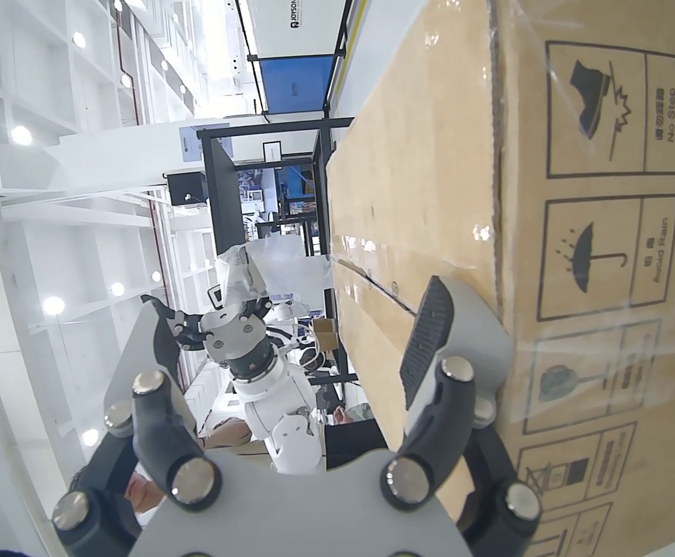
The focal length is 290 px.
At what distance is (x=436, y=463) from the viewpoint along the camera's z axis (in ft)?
0.21

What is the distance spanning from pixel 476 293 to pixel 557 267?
26 millimetres

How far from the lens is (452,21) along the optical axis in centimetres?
9.0

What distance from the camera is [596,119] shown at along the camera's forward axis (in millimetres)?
85

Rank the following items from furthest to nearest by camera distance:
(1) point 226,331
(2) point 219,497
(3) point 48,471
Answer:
(3) point 48,471 → (1) point 226,331 → (2) point 219,497

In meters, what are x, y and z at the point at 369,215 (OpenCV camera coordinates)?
(0.021, -0.042, 0.204)

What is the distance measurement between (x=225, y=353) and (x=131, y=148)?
10.889 ft

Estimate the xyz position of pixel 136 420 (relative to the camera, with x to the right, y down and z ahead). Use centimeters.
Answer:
(-4.9, 3.5, 6.5)

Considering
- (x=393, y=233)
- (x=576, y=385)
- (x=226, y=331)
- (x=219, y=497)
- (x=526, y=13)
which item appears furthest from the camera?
(x=226, y=331)

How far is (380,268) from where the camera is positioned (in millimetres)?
195

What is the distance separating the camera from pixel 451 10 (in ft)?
0.29

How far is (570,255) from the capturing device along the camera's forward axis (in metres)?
0.09

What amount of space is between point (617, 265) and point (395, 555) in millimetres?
103

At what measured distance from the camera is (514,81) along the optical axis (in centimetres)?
8.1

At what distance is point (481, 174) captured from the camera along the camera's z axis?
0.09m

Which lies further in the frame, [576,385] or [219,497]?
[576,385]

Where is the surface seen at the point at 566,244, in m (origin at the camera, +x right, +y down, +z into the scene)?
(0.071, -0.010, 0.092)

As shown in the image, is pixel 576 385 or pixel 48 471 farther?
pixel 48 471

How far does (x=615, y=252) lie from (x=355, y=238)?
6.85 inches

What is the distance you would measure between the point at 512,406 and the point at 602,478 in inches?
2.45

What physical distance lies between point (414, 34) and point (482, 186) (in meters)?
0.07

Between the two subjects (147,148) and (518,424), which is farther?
(147,148)

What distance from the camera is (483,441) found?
7.9 cm
